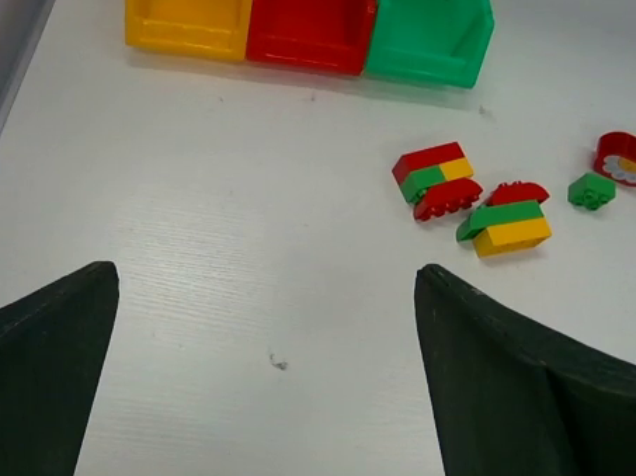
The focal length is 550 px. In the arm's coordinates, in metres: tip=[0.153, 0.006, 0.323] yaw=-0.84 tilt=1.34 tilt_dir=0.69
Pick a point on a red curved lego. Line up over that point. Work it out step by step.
Red curved lego: pixel (445, 198)
Where the gripper would land: (215, 409)
Offset right in the picture ≈ 0.201 m
Offset up in the picture ≈ 0.185 m
Picture right, in the arm's axes = (cos(yaw), sin(yaw)) = (cos(-0.84), sin(-0.84)) = (0.667, -0.745)
Picture up, in the arm's axes = (-sin(yaw), cos(yaw)) = (0.745, 0.667)
Move = offset right × picture right + offset up × picture up = 0.201 × (0.667, -0.745) + 0.185 × (0.745, 0.667) = (0.272, -0.026) m
New position = tip + move = (0.153, 0.006) + (0.272, -0.026) = (0.425, -0.020) m
Length of the move = √(0.272² + (-0.026)²) = 0.273 m
Already lined up (within 0.02 m)? 0.273 ≥ 0.02, so no
